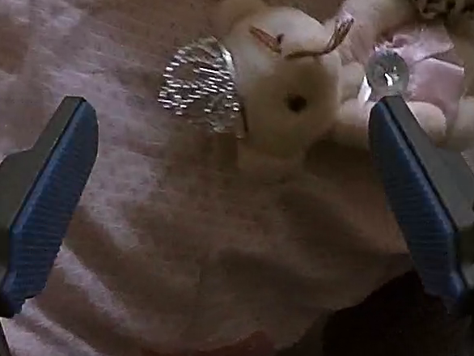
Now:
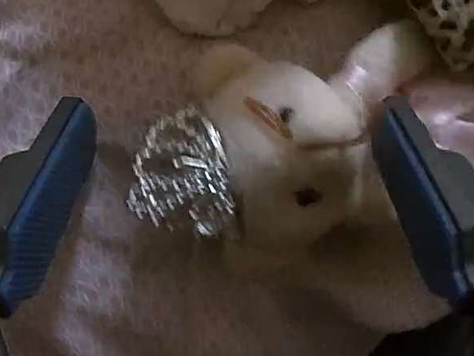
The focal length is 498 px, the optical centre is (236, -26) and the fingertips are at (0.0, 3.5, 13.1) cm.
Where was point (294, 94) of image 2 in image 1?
[288, 24]
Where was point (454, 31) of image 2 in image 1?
out of view
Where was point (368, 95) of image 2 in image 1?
[354, 34]
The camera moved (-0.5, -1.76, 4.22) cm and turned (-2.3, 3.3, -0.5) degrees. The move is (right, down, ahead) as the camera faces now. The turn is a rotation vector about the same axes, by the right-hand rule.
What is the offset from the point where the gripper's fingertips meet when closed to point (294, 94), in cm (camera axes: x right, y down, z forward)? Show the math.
In image 1: (288, 24)
Lens distortion: small
With the camera's turn undone = (288, 24) rotated by (2.3, -3.3, 0.5) degrees = (259, 4)
Shift in y = 4 - 94 = -90 px
Pixels from centre = 4 - (-26) = 30 px
Depth = (focal length · move down - pixels from centre · move ahead) / shift = (498 · (-1.76) - 30 · 4.22) / (-90) = (-876.48 - 126.6) / (-90) = -1003.08 / (-90) = 11.1 cm
Right of the camera = (x - centre x) · depth / focal length = (294 - 236) · 11.1 / 498 = 1.3 cm
Down from the camera = (y - centre y) · depth / focal length = (94 - (-26)) · 11.1 / 498 = 2.7 cm
From the fingertips = (right, down, depth) - fingertips = (1.3, 2.7, 11.1) - (0.0, 3.5, 13.1) = (1.3, -0.8, -2.0) cm
Between the fingers? maybe
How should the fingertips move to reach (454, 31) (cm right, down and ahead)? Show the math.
In image 1: out of view, so can't triangulate
Estimated depth ≈ 12.7 cm
Right of the camera ≈ 6.0 cm
Down from the camera ≈ 1.5 cm
From the fingertips = (right, down, depth) - fingertips = (6.0, 1.5, 12.7) - (0.0, 3.5, 13.1) = (6.0, -2.0, -0.4) cm
Between the fingers? no
